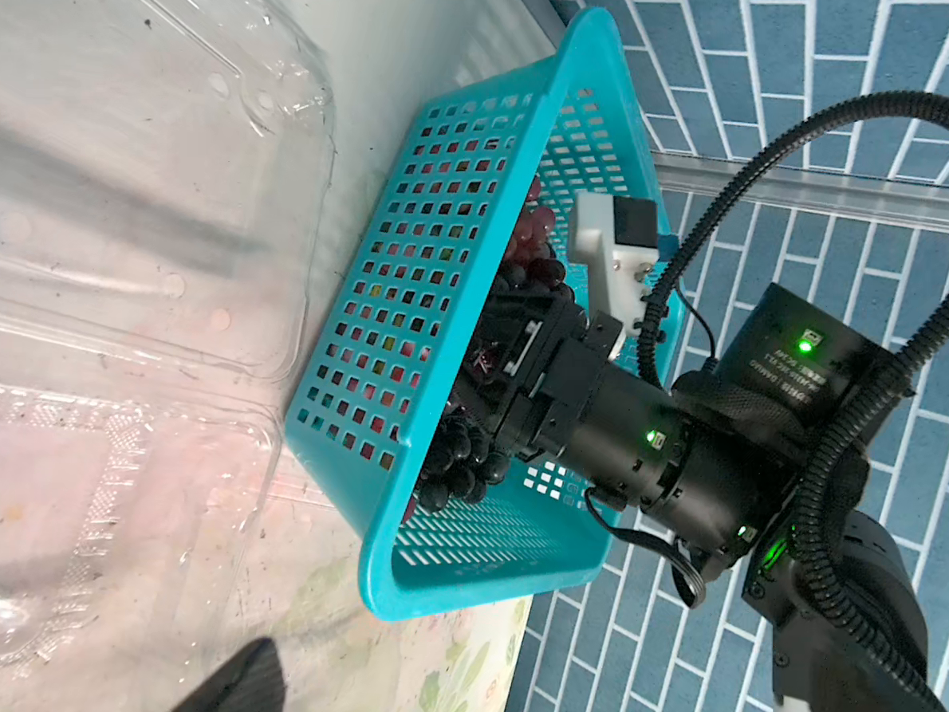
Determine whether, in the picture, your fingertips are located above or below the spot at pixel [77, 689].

In the picture, the fingertips are above the spot at pixel [77, 689].

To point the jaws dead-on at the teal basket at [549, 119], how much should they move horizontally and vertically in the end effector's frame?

Slide 0.1 cm to the right and 6.3 cm up.

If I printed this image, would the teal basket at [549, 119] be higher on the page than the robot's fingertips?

Yes.

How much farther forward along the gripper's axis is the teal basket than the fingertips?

17.8 cm along the approach axis.

